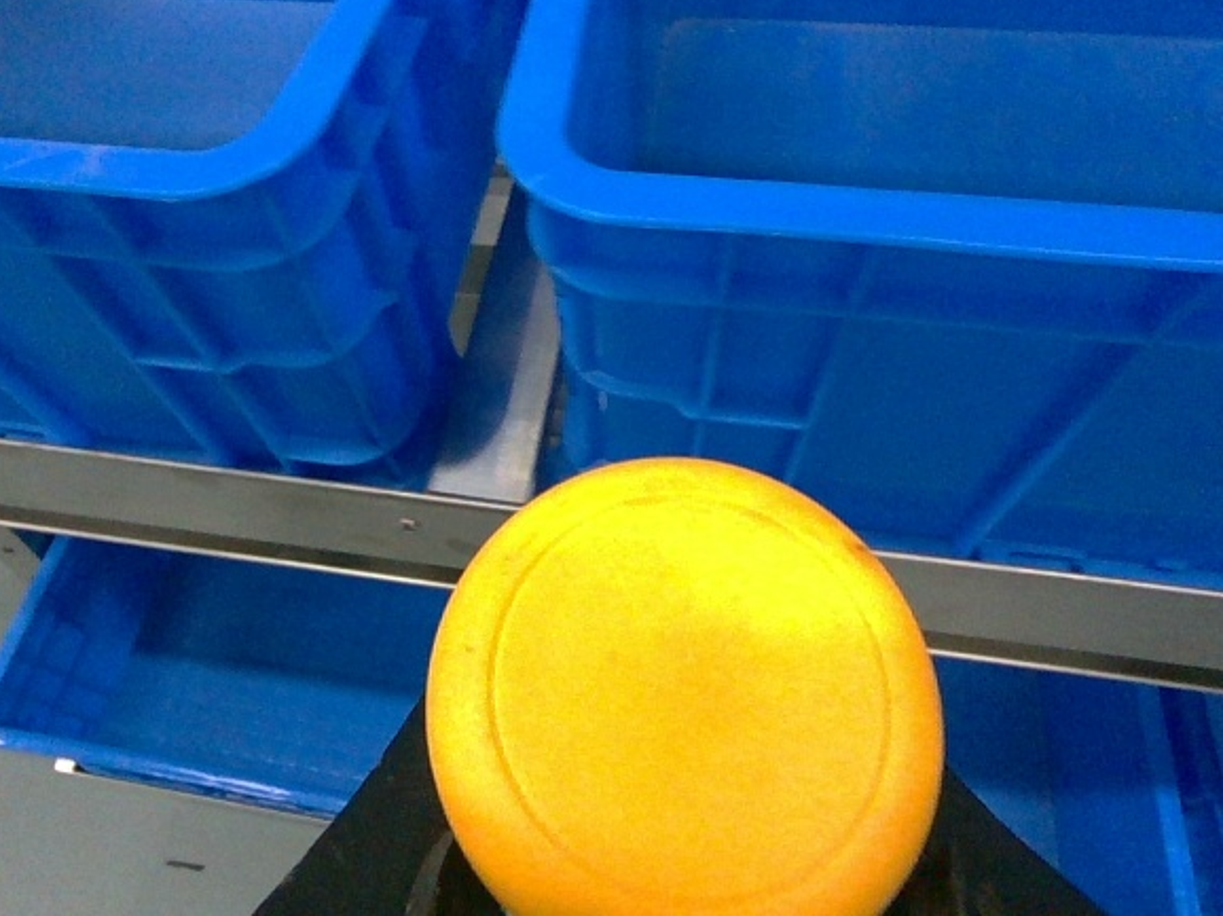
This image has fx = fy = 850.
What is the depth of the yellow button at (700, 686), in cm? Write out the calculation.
True span ≈ 4.0 cm
Edge pixels: (428, 686), (938, 686)
Span in pixels = 938 − 428 = 510 px
Distance = focal length × true span / span in pixels = 850 × 4.0 / 510 = 6.7 cm
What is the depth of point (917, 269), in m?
0.17
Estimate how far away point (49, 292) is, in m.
0.24
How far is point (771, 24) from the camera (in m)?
0.45
